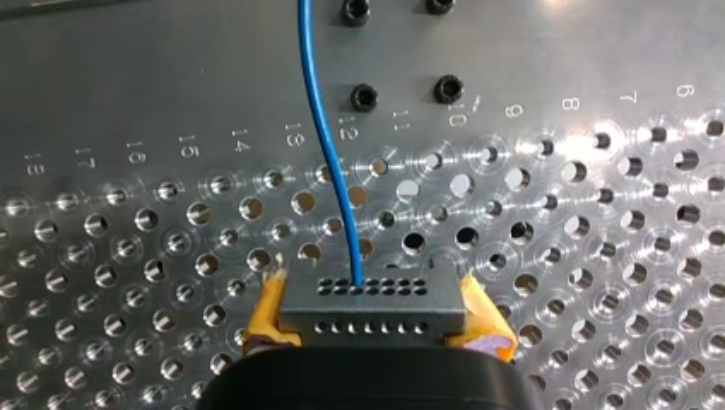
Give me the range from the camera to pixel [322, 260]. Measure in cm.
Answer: 19.7 centimetres.
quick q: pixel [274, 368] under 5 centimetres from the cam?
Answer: No.
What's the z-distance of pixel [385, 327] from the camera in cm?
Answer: 11.2 centimetres.
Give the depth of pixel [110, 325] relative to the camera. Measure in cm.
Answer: 20.5 centimetres.
